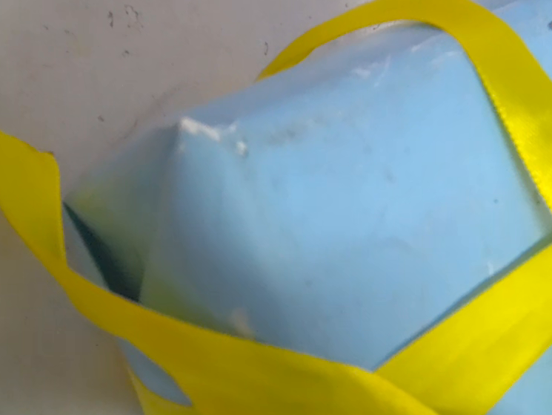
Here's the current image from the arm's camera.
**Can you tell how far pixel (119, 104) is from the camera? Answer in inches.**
Somewhere near 5.4 in.

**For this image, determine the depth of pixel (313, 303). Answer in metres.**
Around 0.073 m.

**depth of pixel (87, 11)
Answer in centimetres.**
Pixel (87, 11) sits about 13.4 cm away.

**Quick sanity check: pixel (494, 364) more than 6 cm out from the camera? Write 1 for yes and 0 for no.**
1

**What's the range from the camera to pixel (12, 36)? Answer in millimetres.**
Somewhere near 122 mm.

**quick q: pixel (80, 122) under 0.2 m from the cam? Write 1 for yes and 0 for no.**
1

